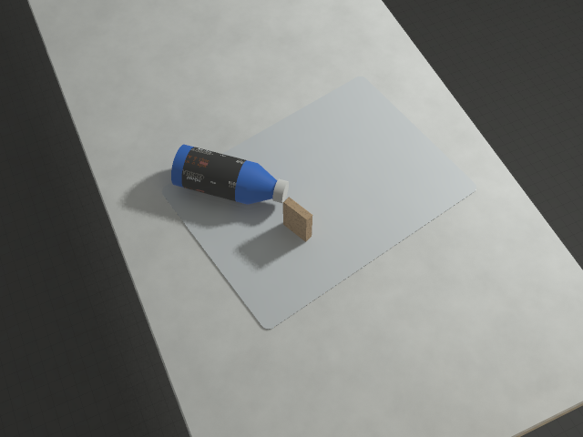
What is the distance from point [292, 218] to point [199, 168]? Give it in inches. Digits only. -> 5.5
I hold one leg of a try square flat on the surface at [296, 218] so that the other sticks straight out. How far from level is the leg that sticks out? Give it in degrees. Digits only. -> 1
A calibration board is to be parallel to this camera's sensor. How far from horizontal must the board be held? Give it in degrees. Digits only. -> 31
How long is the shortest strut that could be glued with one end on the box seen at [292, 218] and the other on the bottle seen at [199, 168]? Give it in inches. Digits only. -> 0.5
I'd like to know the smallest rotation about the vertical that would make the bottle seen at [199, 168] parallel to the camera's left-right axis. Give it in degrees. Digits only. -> 17
